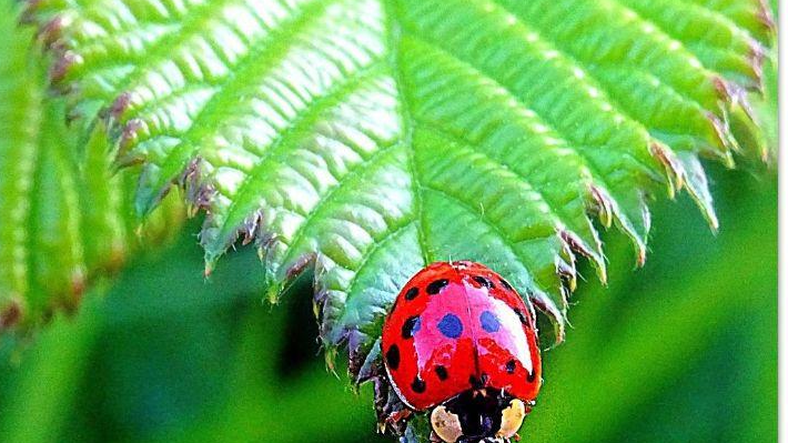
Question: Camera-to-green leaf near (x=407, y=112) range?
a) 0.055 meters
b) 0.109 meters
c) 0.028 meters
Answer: a

